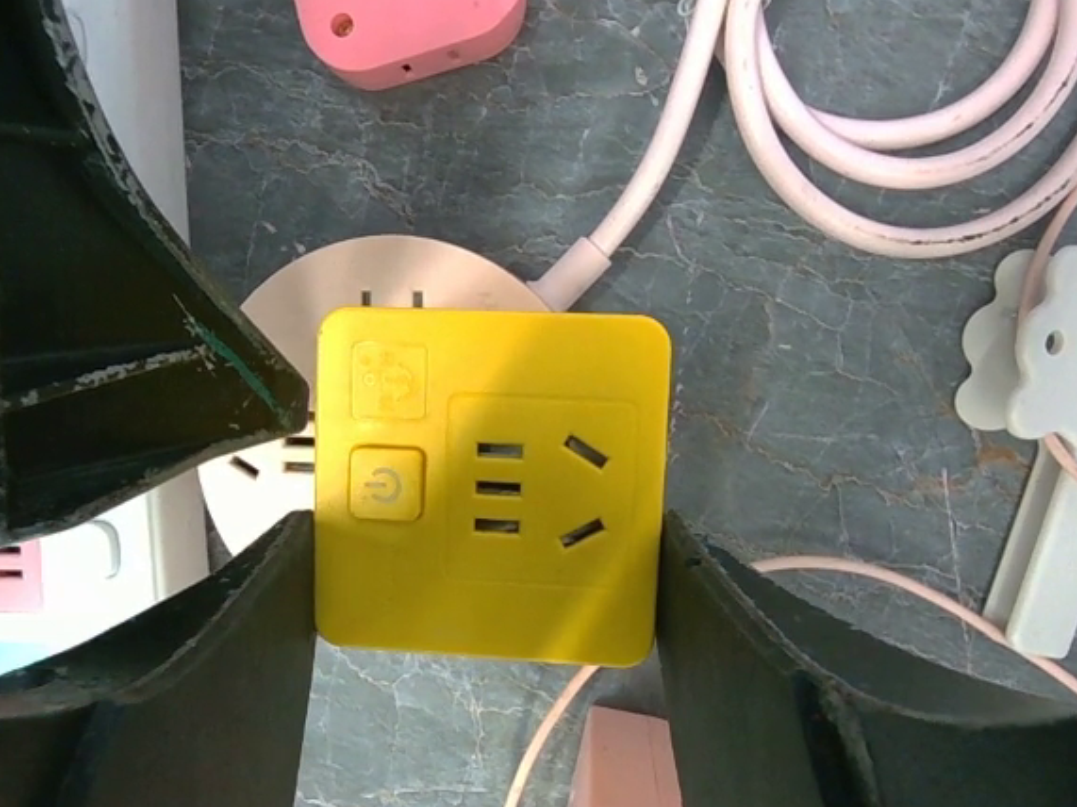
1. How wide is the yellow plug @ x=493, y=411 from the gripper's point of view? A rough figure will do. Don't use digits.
Fifty-eight millimetres.
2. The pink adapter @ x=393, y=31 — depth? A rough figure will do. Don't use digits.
Two hundred one millimetres.
